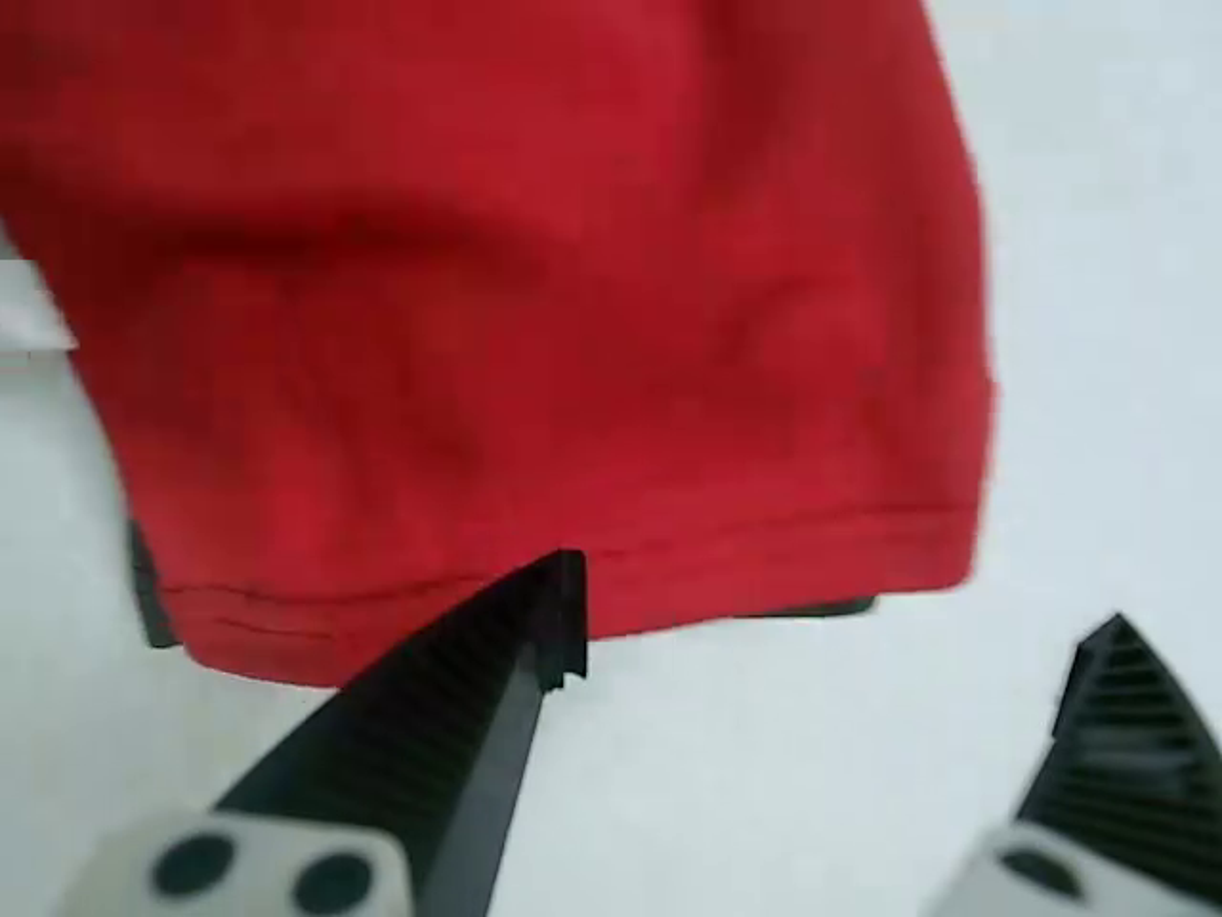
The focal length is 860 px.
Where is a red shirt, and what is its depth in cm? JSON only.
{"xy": [518, 287], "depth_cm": 14.2}
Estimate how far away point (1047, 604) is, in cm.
21.3
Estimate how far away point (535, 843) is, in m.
0.207
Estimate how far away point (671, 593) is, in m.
0.150
